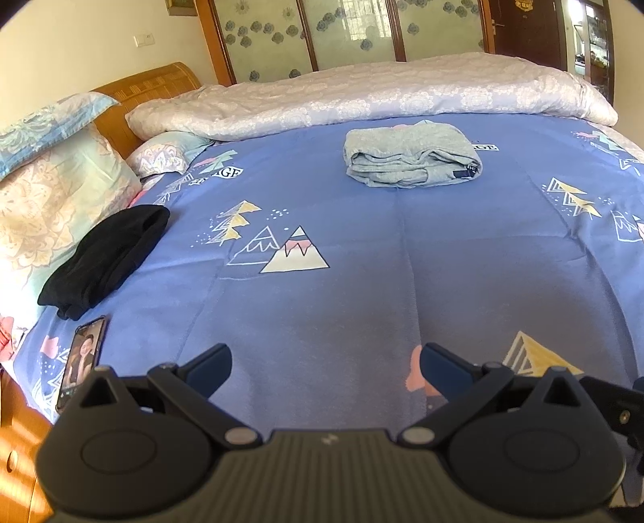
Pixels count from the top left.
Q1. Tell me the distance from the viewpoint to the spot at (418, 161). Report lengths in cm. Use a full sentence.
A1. In camera coordinates, the spot at (418, 161) has a depth of 45.1 centimetres.

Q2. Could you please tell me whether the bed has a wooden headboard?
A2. Yes, it does.

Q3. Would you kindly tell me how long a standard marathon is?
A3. About 42.2 kilometres

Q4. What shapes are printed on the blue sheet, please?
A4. Triangular mountains and trees

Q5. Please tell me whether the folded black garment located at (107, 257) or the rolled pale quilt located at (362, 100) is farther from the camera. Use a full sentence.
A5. Checking the folded black garment located at (107, 257) against the rolled pale quilt located at (362, 100), the farther from the camera turns out to be the rolled pale quilt.

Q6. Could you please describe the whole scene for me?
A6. A black gripper faces a bed covered with a blue printed sheet, with a folded light grey cloth and a black garment lying on it. Pillows and a phone are on the left, and a pale quilt is gathered along the far side. Behind the bed are wood-framed panels with a leafy pattern and a dark door.

